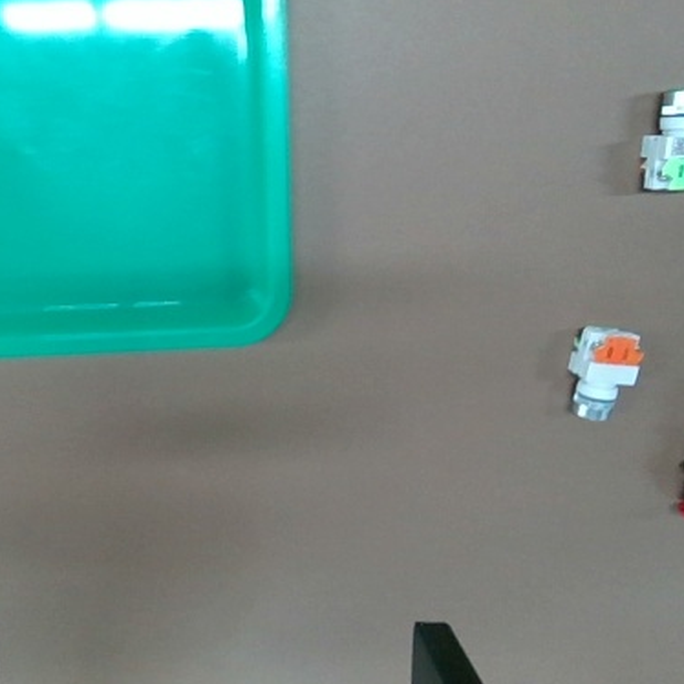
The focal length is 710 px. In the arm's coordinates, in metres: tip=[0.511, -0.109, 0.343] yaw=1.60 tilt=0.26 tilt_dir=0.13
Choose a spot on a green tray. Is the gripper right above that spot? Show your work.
Green tray: pixel (10, 141)
Spot straight below the gripper: (220, 288)
Offset right in the image: about -0.131 m
Offset up in the image: about 0.101 m
Image right, in the arm's axes = (cos(yaw), sin(yaw)) = (cos(1.60), sin(1.60)) = (-0.029, 1.000)
Image up, in the arm's axes = (-sin(yaw), cos(yaw)) = (-1.000, -0.029)
Move = offset right * image right + offset up * image up = -0.131 * (-0.029, 1.000) + 0.101 * (-1.000, -0.029) = (-0.097, -0.134) m
New position = tip + move = (0.511, -0.109) + (-0.097, -0.134) = (0.414, -0.243) m
Distance to move = sqrt((-0.097)^2 + (-0.134)^2) = 0.165 m
Lined up (within 0.02 m)? 0.165 >= 0.02, so no
